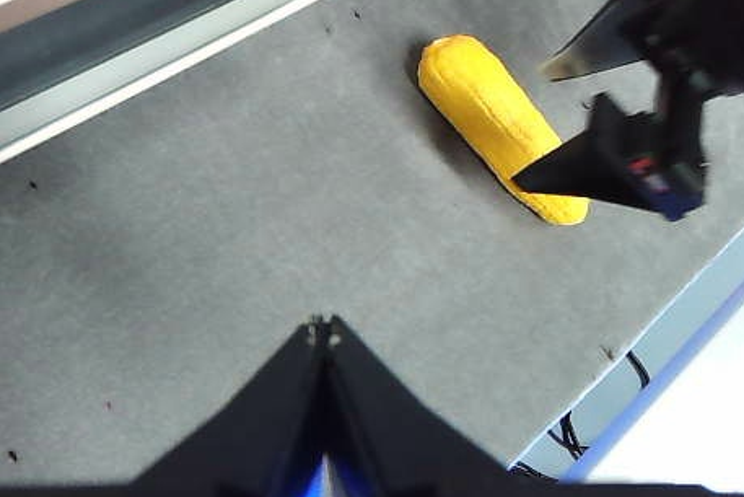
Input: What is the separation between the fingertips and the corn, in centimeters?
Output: 32.2 centimeters
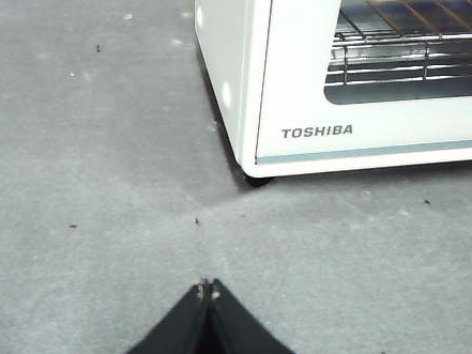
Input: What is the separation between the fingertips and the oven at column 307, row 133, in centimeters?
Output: 17.1 centimeters
